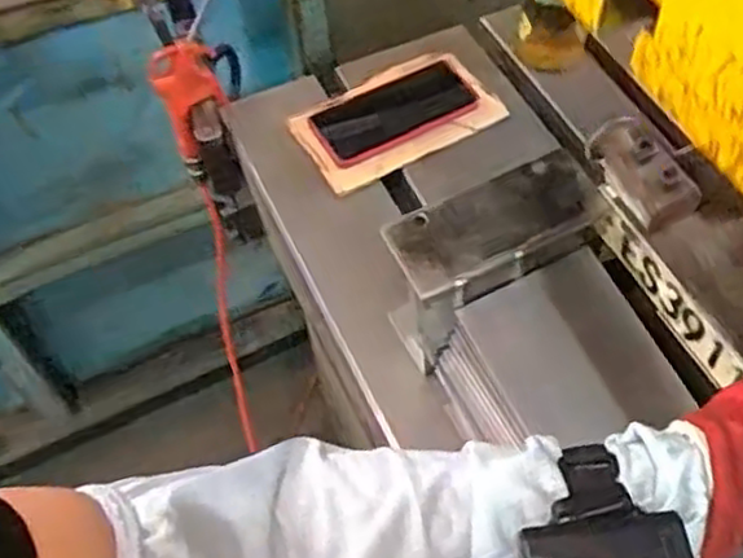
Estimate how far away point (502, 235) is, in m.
0.626
